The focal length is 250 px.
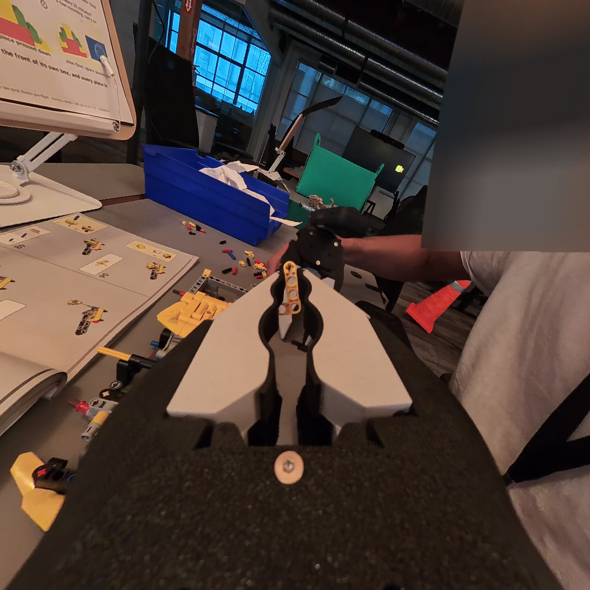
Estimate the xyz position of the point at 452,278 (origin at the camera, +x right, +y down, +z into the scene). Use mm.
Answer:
(301, -32, 474)

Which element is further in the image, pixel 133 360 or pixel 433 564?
pixel 133 360

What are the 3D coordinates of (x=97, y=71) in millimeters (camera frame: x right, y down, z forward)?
(-277, -314, 347)

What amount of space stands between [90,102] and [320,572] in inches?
20.18

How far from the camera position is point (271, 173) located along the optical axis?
1493 millimetres

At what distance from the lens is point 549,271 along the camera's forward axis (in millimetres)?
278

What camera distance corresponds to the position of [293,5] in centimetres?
424.8

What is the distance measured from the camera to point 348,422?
2.61 inches

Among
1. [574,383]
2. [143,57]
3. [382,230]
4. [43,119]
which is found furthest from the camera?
[382,230]

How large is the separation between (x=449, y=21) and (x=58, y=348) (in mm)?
4265

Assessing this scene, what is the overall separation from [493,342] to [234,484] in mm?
374

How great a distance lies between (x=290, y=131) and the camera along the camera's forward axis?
1.36 metres

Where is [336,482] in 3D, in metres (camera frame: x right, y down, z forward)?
(0.008, 0.036, 0.047)

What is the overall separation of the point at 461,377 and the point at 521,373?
0.268 feet

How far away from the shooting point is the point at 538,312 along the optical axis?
0.27m

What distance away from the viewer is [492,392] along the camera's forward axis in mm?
296

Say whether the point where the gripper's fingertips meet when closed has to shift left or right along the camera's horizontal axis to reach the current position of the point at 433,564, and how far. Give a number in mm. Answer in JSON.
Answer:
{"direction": "right", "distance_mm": 22}

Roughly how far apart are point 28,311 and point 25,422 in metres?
0.11

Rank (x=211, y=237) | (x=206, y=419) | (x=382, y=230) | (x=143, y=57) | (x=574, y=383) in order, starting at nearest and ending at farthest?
(x=206, y=419), (x=574, y=383), (x=211, y=237), (x=143, y=57), (x=382, y=230)

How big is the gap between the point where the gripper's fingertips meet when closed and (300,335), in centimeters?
21.4

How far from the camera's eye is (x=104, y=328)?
23.7 cm

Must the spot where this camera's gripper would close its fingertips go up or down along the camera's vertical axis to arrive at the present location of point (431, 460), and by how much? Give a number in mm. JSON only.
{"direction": "down", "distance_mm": 51}

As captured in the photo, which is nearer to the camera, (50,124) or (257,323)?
(257,323)

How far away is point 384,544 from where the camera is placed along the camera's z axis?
0.04 m

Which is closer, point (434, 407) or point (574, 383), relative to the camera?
point (434, 407)

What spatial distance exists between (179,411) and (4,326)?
0.25 m

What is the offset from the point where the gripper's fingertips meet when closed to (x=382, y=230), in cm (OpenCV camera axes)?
(52.7, -37.2, 133.3)
